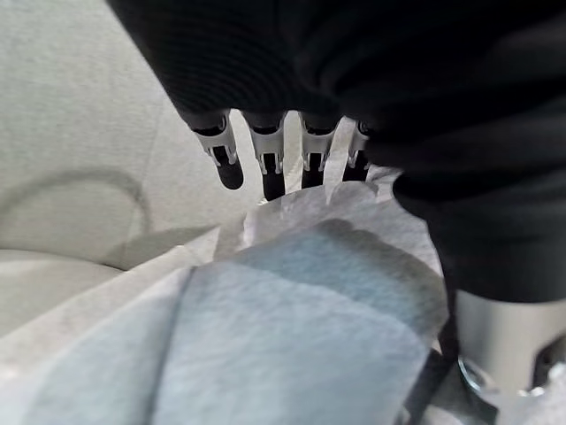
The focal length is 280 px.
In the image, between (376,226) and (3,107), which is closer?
(376,226)

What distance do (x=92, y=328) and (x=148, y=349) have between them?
0.027m

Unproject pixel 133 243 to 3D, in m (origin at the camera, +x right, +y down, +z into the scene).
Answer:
(-0.222, 0.022, 0.396)

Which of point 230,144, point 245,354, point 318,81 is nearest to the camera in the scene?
point 318,81

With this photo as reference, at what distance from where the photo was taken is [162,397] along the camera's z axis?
0.269 feet

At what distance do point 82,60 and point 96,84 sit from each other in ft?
0.068

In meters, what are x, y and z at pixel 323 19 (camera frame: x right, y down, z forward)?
(0.006, -0.037, 0.050)

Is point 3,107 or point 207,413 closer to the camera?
point 207,413

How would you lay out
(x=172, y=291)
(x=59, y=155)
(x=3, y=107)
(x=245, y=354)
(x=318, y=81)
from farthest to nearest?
(x=59, y=155)
(x=3, y=107)
(x=172, y=291)
(x=245, y=354)
(x=318, y=81)

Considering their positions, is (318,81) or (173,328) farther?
(173,328)

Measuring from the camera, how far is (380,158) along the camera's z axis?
65 mm

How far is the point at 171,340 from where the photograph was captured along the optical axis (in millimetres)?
94

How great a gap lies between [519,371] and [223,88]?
104 mm

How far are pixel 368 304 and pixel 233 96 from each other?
3.01 inches

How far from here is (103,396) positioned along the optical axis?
0.279 feet

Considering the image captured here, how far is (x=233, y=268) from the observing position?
0.112 meters

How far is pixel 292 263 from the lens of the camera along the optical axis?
10.6cm

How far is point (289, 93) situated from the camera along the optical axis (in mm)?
78

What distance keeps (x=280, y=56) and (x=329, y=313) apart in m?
0.074

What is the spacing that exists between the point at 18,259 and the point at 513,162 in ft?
1.545

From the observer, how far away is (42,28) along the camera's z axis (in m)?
0.223

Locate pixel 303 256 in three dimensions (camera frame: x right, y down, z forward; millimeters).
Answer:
(6, 11, 107)

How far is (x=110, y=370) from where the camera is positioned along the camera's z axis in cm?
9.0
